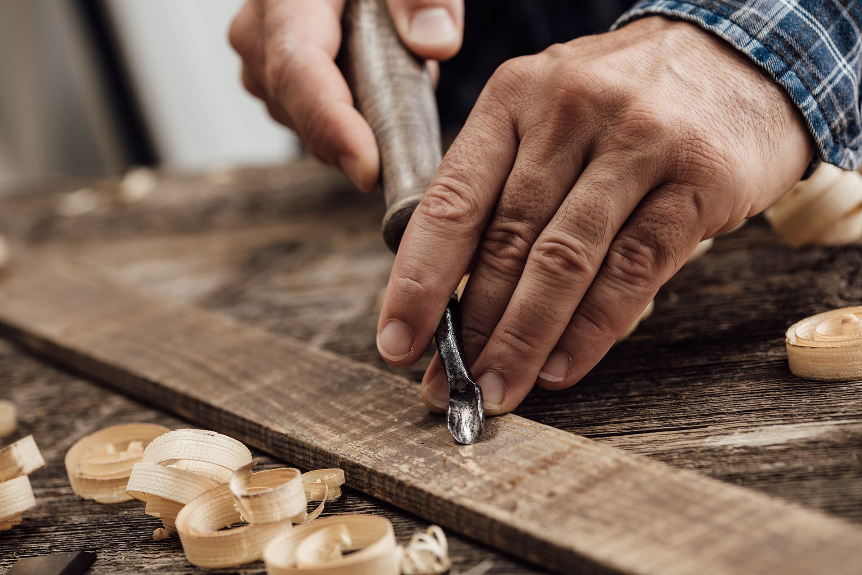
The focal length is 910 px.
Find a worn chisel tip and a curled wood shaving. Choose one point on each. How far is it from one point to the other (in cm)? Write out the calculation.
Worn chisel tip: at (465, 415), depth: about 25.6 cm
Curled wood shaving: at (237, 507), depth: about 24.5 cm
Offset in the image plane: about 6.6 cm
Depth offset = 25.6 - 24.5 = 1.1 cm
Straight-line distance = sqrt(offset in the image plane^2 + depth offset^2) = sqrt(6.6^2 + 1.1^2) = 6.7 cm
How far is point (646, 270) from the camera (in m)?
0.264
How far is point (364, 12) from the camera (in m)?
0.353
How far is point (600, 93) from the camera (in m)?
0.264
